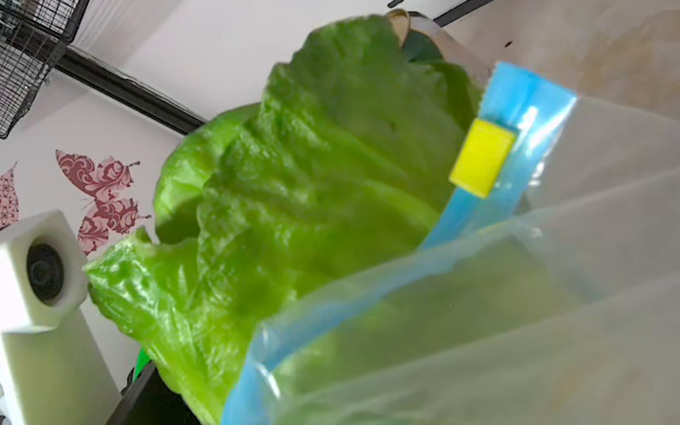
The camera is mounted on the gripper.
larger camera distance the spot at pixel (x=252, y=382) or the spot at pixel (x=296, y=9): The spot at pixel (x=296, y=9)
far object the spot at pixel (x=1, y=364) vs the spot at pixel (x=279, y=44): The spot at pixel (x=279, y=44)
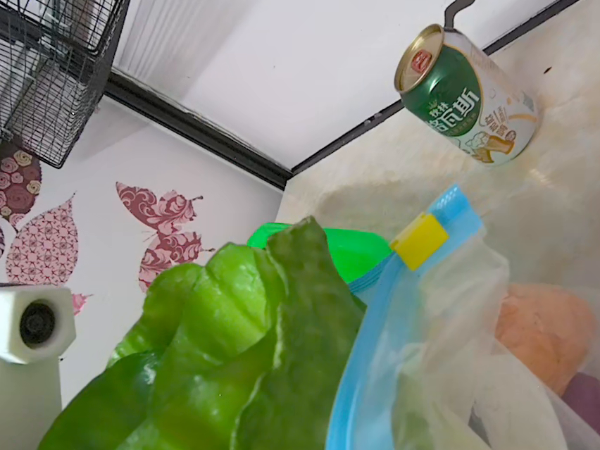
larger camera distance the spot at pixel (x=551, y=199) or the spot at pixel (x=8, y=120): The spot at pixel (x=8, y=120)
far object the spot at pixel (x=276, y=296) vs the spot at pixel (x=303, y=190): The spot at pixel (x=303, y=190)
